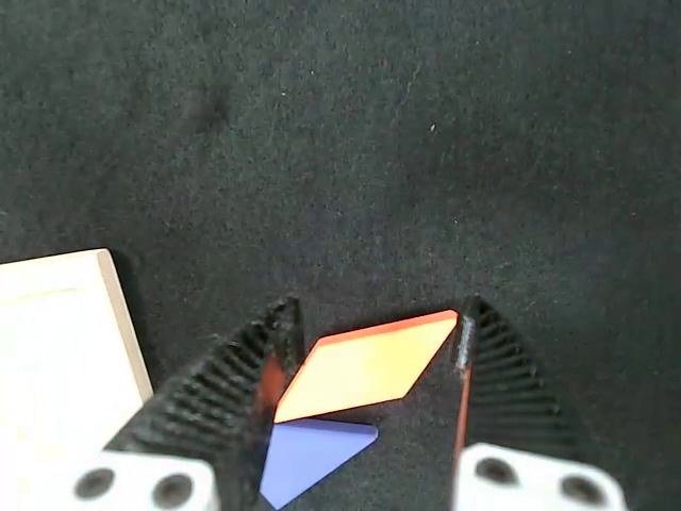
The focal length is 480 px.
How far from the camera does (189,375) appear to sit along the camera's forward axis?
99 mm

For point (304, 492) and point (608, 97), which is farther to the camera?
point (304, 492)

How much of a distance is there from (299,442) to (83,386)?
3.17 inches

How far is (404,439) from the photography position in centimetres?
17.6

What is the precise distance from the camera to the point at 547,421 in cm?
8.7

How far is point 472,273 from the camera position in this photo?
16.0 centimetres

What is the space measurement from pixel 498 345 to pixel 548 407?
20mm

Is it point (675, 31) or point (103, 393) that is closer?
point (675, 31)

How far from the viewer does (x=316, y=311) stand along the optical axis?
0.167 metres

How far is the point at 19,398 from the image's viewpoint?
0.179 metres

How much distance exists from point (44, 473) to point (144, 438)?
142mm

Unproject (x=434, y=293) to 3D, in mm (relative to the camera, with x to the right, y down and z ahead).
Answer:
(34, 15, 162)

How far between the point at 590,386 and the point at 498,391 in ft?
0.308

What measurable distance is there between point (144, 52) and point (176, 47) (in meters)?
0.010

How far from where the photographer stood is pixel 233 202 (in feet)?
0.520

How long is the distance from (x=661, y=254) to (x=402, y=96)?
9.7 cm

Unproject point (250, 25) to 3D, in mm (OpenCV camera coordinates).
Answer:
(-25, -66, 145)

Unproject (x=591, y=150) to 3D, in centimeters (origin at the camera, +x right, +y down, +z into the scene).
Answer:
(7.8, -3.0, 14.8)

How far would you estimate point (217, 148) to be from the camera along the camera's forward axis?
0.154 m

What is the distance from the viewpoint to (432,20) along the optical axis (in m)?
0.142

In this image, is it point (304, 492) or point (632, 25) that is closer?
point (632, 25)
